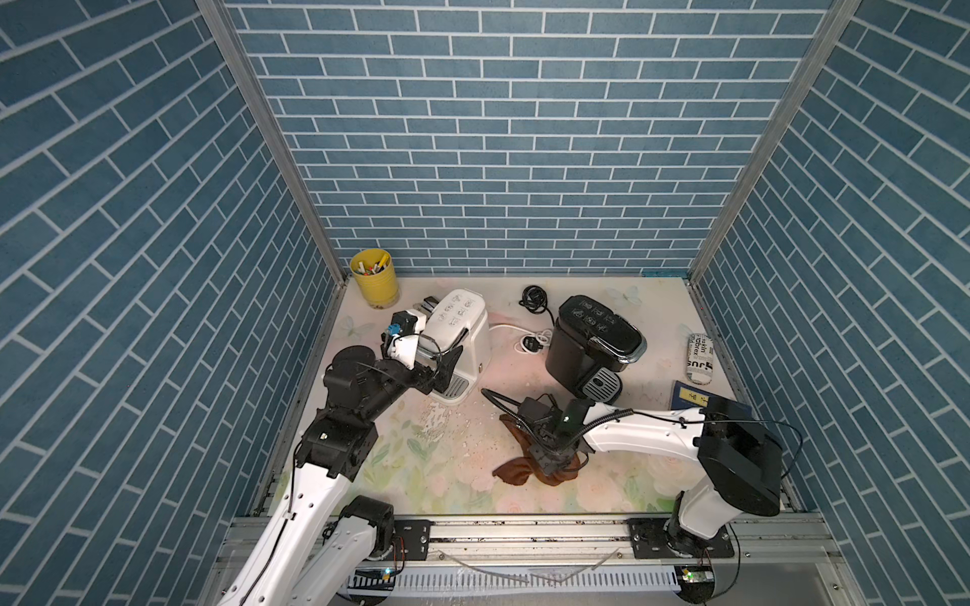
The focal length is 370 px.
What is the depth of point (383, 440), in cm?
88.5
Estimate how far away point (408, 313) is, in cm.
58.4
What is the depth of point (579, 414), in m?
0.61
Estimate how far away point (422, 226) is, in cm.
111.4
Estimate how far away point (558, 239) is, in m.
1.16
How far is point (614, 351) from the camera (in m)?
0.78
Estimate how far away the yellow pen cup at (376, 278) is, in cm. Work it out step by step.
Physical span: about 18.4 cm
Edges: (367, 248), (384, 309)
Apparent span = sqrt((384 - 367)^2 + (309 - 248)^2) = 63 px
Distance from the camera = focal length * physical span / apparent span = 370 * 18.4 / 63 = 108.1 cm
